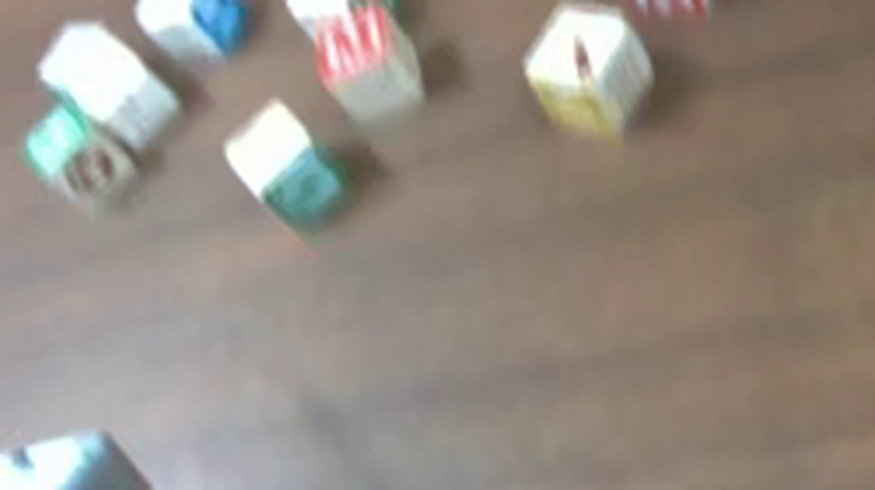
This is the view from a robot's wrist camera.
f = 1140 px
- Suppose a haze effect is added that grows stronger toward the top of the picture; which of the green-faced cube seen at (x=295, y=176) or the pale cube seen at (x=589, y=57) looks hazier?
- the pale cube
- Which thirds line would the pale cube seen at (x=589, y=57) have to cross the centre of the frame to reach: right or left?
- left
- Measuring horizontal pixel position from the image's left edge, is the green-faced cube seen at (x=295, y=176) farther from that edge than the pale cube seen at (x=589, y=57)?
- no
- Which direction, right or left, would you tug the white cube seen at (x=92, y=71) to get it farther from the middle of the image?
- left
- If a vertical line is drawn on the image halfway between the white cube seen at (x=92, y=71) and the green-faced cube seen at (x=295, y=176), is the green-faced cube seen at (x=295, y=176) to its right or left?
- right
